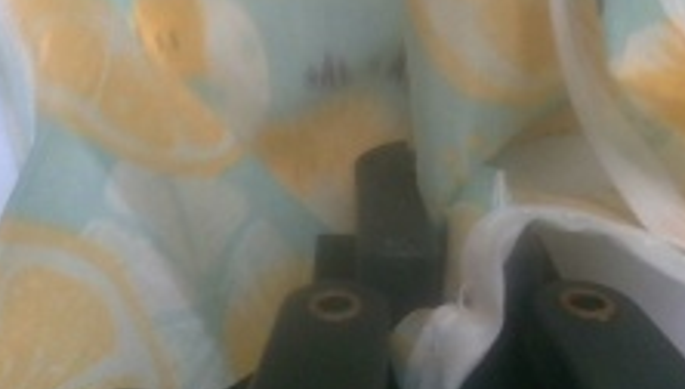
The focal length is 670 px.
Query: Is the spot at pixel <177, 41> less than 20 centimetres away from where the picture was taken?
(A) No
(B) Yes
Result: B
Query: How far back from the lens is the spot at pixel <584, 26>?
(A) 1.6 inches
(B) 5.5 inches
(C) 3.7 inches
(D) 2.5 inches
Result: C
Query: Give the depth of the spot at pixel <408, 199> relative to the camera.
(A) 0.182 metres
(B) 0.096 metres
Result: B
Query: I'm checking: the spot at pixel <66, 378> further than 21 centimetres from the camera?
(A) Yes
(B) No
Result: B
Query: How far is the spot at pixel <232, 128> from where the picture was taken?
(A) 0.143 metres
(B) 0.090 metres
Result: A
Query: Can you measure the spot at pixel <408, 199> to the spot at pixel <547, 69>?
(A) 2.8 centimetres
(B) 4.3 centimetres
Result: A
